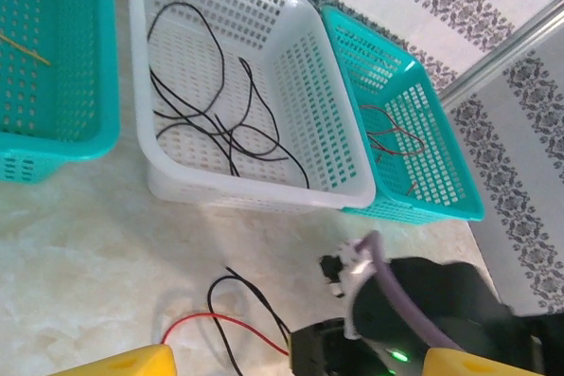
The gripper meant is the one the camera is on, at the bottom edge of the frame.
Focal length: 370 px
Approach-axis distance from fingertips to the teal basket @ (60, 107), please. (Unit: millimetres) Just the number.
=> 284
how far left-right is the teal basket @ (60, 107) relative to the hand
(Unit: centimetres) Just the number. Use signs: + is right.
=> -22.1
